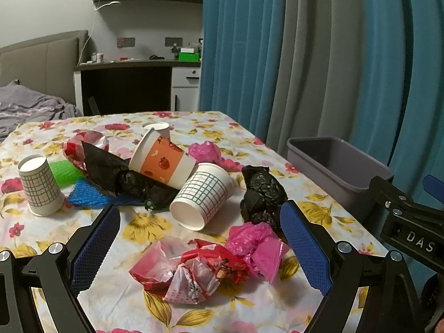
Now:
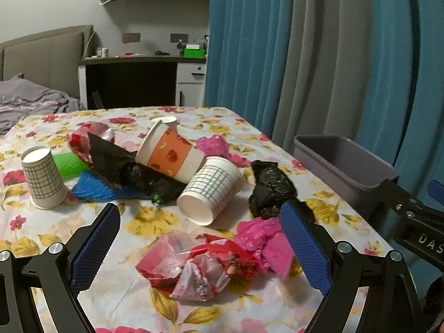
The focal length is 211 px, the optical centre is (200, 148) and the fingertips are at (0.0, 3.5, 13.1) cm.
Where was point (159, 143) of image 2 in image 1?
[151, 151]
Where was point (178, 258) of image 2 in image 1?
[170, 262]
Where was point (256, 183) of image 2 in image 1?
[247, 189]
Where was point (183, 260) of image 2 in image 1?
[175, 265]
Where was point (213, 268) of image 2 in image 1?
[203, 272]
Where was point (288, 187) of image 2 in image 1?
[278, 191]
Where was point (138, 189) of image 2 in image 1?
[132, 196]
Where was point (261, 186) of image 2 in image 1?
[252, 191]
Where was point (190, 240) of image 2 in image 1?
[182, 246]
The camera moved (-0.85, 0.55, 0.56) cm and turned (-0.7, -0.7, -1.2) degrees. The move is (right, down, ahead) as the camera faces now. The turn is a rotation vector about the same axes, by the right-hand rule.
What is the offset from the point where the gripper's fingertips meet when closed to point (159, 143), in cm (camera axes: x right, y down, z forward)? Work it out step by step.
Match in image 1: (151, 151)
Lens distortion: small
Without the rotation = (151, 151) rotated by (0.7, 0.7, 1.2) degrees = (154, 147)
Shift in x = 154 - 159 = -5 px, too small to triangulate
Depth: about 27.6 cm
Right of the camera = (x - centre x) * depth / focal length = (159 - 200) * 27.6 / 211 = -5.4 cm
Down from the camera = (y - centre y) * depth / focal length = (143 - 148) * 27.6 / 211 = -0.7 cm
Offset = (right, down, depth) - fingertips = (-5.4, -0.7, 27.6) - (0.0, 3.5, 13.1) = (-5.4, -4.2, 14.5) cm
Between the fingers? no
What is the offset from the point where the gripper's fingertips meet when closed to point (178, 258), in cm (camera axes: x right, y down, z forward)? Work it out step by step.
Match in image 1: (170, 262)
Lens distortion: too large to triangulate
Depth: about 17.7 cm
Right of the camera: about -2.0 cm
Down from the camera: about 10.2 cm
Offset = (right, down, depth) - fingertips = (-2.0, 10.2, 17.7) - (0.0, 3.5, 13.1) = (-2.0, 6.7, 4.6) cm
Between the fingers? no
